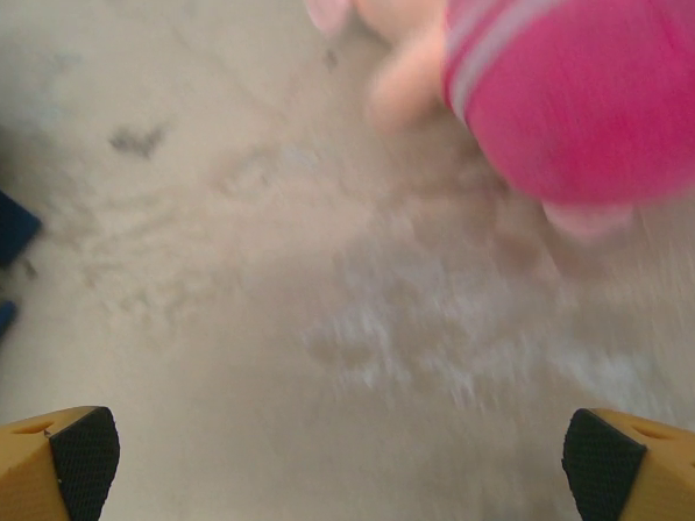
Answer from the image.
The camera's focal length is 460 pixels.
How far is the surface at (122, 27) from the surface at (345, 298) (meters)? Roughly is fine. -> 0.22 m.
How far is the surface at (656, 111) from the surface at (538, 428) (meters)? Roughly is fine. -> 0.09 m.
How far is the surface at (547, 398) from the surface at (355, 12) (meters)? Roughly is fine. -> 0.15 m.
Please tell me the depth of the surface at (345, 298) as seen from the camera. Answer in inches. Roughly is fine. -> 6 in.
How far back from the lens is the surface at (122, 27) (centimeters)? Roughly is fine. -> 26 cm.
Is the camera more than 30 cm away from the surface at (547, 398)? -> No.
